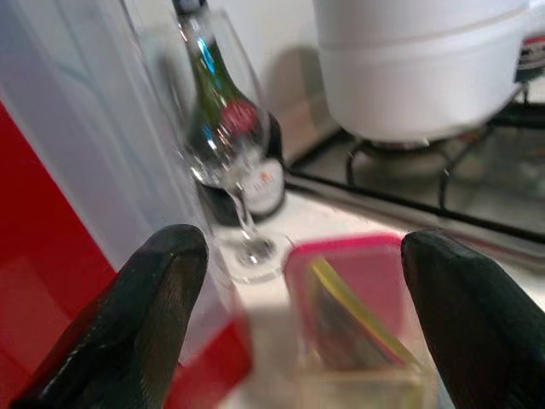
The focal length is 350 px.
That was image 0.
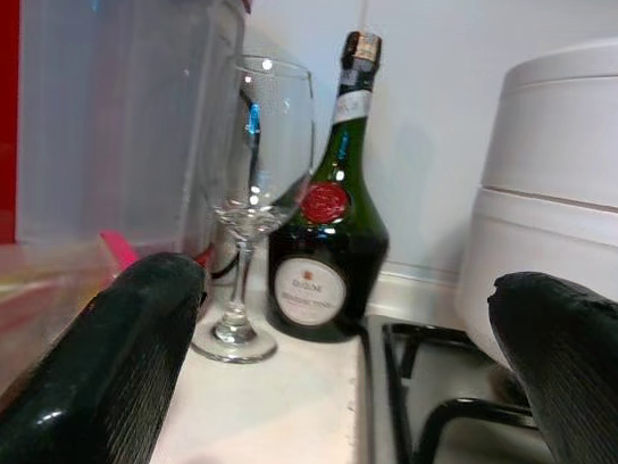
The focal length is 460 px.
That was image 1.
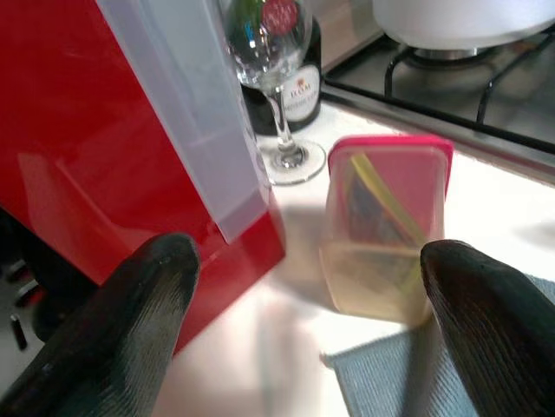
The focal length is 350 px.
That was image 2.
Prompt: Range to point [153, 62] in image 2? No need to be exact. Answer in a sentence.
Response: The range from the camera to point [153, 62] in image 2 is 13 centimetres.

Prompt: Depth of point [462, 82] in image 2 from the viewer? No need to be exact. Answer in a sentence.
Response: In camera coordinates, point [462, 82] in image 2 has a depth of 36 centimetres.

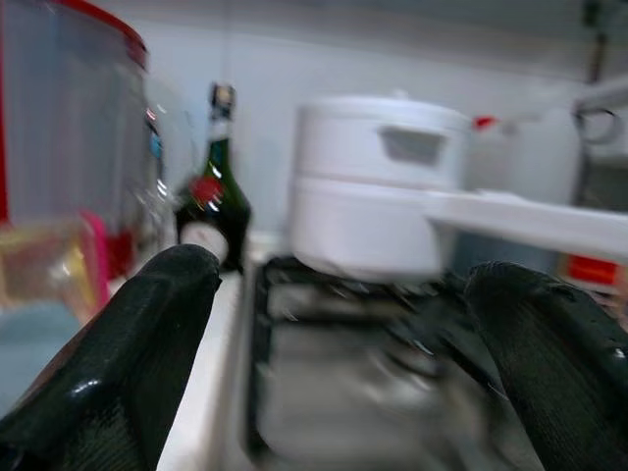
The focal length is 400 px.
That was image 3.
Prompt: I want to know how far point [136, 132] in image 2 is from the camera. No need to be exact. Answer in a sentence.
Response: The z-distance from the camera to point [136, 132] in image 2 is 14 centimetres.

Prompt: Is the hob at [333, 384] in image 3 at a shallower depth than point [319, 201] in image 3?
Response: Yes

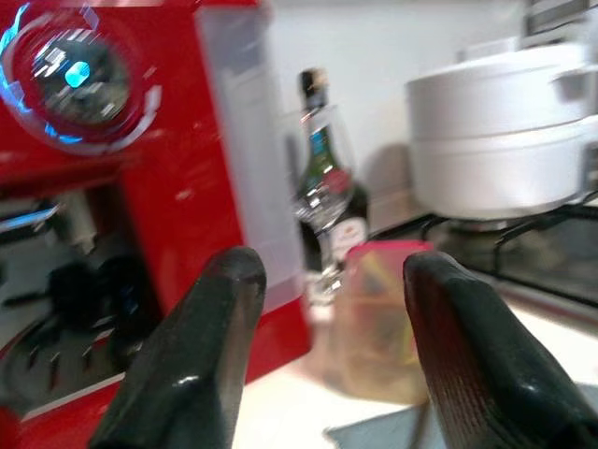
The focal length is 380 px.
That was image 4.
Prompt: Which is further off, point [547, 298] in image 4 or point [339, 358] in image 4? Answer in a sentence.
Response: Between point [547, 298] in image 4 and point [339, 358] in image 4, the object deeper in the scene is point [547, 298] in image 4.

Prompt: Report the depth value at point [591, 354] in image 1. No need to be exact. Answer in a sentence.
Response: Along the camera's viewing axis, point [591, 354] in image 1 is 7 centimetres out.

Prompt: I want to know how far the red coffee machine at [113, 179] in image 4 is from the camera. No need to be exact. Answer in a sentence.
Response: From the look of it, the red coffee machine at [113, 179] in image 4 is 23 centimetres from the camera.

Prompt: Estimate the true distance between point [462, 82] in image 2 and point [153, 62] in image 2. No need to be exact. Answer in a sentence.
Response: Point [462, 82] in image 2 and point [153, 62] in image 2 are 33 centimetres apart.

